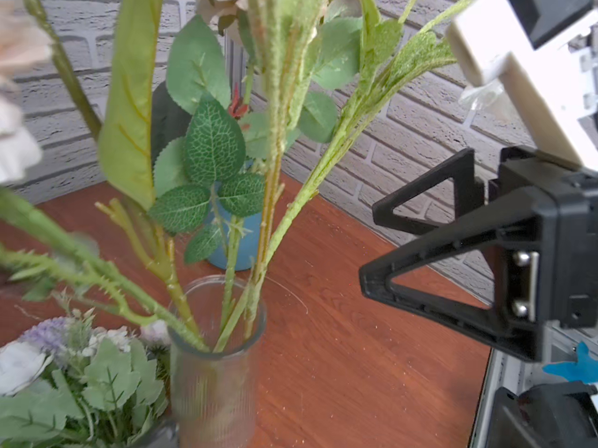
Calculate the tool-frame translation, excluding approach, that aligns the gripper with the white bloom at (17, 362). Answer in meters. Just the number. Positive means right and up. -0.256, -0.103
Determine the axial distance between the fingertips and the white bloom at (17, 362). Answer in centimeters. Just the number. 13.2
